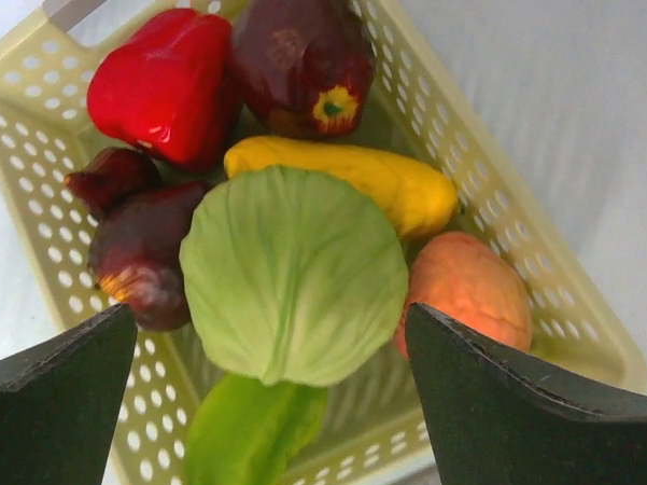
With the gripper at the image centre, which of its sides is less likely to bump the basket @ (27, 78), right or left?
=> Right.
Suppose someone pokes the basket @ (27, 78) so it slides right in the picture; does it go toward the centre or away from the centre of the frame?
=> Toward the centre.
